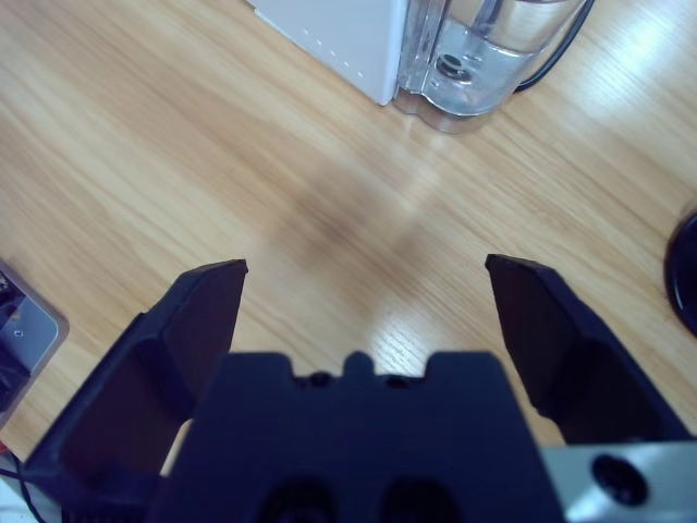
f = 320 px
Q1. Which one is deeper in the image, pixel (51, 368) or pixel (620, 421)?
A1. pixel (51, 368)

Q2. Which one is deeper in the image, pixel (508, 267) or pixel (122, 109)?
A2. pixel (122, 109)

Q3. Give me the range from the camera to pixel (673, 371). A rough figure will do.
A3. 23 cm

Q4. For this image, is pixel (242, 178) less than 9.9 cm away from the camera?
A4. no

